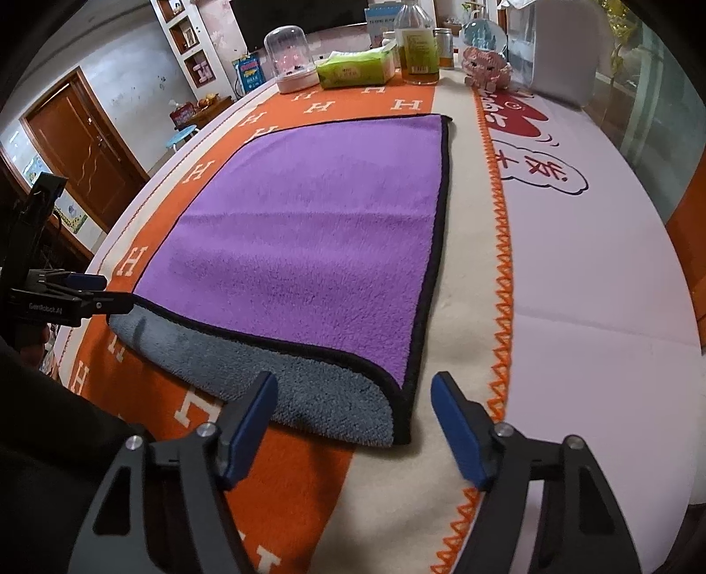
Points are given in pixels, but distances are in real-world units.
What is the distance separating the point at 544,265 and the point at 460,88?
40.8cm

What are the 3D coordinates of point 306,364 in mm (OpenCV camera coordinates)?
(-27, 34, 145)

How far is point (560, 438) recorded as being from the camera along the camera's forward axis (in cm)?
10.6

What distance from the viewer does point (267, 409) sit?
4.06 inches

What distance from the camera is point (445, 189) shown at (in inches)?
7.98

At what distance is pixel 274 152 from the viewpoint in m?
0.288

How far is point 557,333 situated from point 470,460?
0.386 ft

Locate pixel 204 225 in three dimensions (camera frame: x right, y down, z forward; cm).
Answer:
(-15.6, -8.2, 24.3)

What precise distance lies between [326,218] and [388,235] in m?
0.055

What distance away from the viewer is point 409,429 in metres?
0.118

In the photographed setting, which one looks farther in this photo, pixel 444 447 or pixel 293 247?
pixel 293 247

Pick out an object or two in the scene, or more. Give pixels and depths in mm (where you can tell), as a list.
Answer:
- pink toy [486, 63]
- white appliance [568, 47]
- green tissue pack [357, 68]
- bottle [416, 44]
- glass dome [291, 57]
- towel [308, 230]: 205 mm

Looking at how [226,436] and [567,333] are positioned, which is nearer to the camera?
[226,436]

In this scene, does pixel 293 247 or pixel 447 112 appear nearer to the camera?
pixel 293 247

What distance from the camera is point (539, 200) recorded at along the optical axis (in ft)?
0.622

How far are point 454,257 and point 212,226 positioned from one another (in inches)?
8.95

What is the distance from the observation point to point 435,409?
0.110 m

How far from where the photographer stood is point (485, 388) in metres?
0.131
